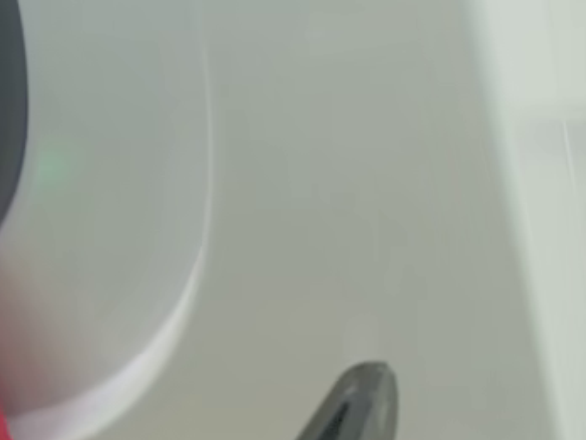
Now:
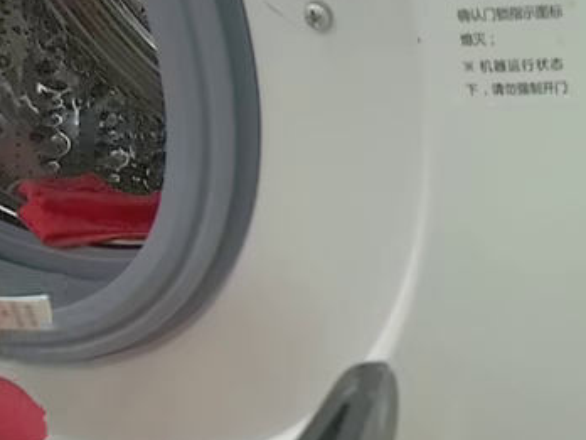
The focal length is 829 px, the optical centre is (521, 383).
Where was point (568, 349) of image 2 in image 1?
[412, 241]
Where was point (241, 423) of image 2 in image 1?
[67, 366]
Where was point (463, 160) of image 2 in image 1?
out of view
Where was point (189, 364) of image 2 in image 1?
[0, 293]
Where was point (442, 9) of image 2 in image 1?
out of view
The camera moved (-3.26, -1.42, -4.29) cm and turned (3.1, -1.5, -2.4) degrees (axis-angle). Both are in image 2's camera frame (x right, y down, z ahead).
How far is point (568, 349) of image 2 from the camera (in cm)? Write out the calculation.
Same point in image 1: (412, 241)
Lens distortion: small
With the camera's turn undone = (412, 241) rotated by (-3.1, 1.5, 2.4) degrees = (440, 283)
Disparity in x = 440 - 568 = -128 px
Pixels from centre = 440 - 521 = -81 px
Depth = (focal length * move right - pixels from centre * move ahead) / disparity = (829 * (-3.26) - (-81) * (-4.29)) / (-128) = (-2702.54 - 347.49) / (-128) = -3050.03 / (-128) = 23.8 cm
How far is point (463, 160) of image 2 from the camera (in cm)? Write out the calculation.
Same point in image 1: out of view, so can't triangulate
Depth by eye ≈ 20.8 cm
